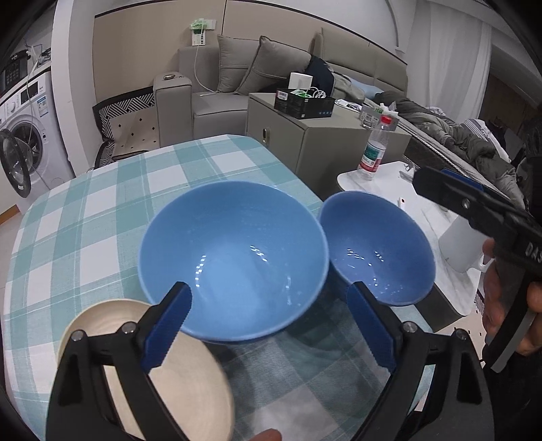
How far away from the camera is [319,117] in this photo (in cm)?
61.1

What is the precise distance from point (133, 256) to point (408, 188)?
2.832 ft

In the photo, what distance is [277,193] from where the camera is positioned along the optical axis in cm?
22.1

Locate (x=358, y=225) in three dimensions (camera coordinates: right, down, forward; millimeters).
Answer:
(129, 0, 284)

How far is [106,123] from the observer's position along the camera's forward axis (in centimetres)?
112.7

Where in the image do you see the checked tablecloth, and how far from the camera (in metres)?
(101, 210), 0.293 metres

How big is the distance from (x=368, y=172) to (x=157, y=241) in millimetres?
647

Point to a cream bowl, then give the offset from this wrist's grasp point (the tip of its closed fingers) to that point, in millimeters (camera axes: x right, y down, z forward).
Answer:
(176, 383), offset (-92, 122, 16)

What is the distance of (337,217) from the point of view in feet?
0.87

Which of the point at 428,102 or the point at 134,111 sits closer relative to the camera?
the point at 134,111

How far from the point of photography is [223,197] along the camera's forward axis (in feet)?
0.76

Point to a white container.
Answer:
[460, 244]

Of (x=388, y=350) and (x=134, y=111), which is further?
(x=134, y=111)

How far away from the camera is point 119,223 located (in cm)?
28.2

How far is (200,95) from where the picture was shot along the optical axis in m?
1.15

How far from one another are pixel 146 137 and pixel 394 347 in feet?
6.23

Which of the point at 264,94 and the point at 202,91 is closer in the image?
the point at 264,94

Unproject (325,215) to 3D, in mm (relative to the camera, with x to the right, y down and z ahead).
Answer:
(65, -11, 240)

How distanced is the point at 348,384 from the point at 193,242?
0.799 feet

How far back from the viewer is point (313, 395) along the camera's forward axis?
0.539 feet
